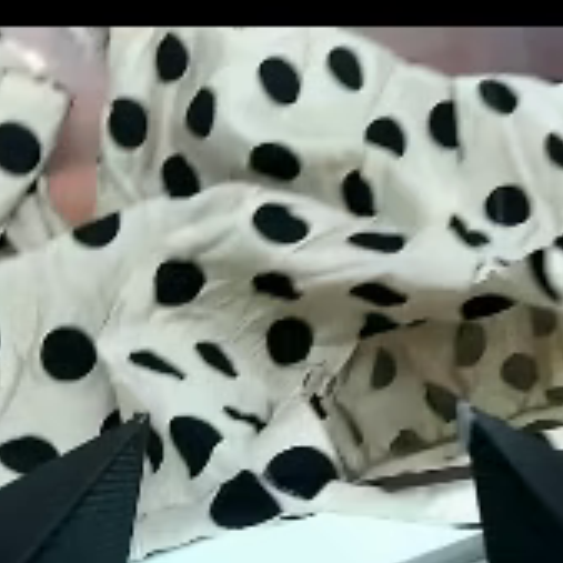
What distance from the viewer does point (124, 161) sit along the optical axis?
1.384ft

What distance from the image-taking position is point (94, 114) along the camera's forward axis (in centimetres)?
43.9

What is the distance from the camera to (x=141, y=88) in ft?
1.385

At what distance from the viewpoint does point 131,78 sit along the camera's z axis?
1.386 ft

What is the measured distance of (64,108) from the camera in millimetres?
431

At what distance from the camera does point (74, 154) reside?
43.8 centimetres

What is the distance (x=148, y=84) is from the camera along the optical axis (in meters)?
0.423

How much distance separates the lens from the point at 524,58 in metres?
0.491
